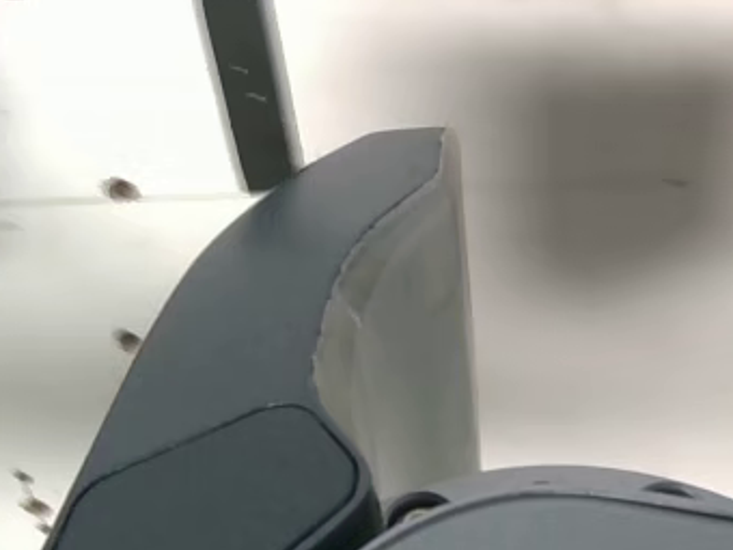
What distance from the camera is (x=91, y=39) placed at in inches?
9.58

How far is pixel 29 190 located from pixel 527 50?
6.46 inches

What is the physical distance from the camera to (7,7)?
23.9 centimetres

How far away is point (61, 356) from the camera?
1.071ft

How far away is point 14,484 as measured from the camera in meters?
0.379

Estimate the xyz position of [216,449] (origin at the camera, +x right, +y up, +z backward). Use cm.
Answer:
(-1.2, -1.5, -7.4)

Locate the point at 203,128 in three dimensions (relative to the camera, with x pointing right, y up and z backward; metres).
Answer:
(-0.049, 0.045, -0.258)

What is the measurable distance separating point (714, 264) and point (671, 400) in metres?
0.066

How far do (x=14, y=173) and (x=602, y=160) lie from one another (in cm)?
18.5

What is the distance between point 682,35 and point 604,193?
2.20 inches

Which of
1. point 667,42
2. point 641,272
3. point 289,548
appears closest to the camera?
point 289,548

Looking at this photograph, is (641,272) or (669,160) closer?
(669,160)

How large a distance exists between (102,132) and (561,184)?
142mm

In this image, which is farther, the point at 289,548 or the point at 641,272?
the point at 641,272

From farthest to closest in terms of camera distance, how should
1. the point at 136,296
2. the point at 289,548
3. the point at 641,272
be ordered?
1. the point at 136,296
2. the point at 641,272
3. the point at 289,548

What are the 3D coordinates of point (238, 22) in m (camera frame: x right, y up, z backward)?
(-0.036, 0.071, -0.236)

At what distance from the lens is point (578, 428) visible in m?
0.330

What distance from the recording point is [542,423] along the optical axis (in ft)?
1.082

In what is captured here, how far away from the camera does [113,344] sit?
0.320 meters

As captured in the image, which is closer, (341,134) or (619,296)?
(341,134)

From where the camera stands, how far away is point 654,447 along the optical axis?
1.092 ft

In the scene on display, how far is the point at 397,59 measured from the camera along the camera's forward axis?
0.782ft
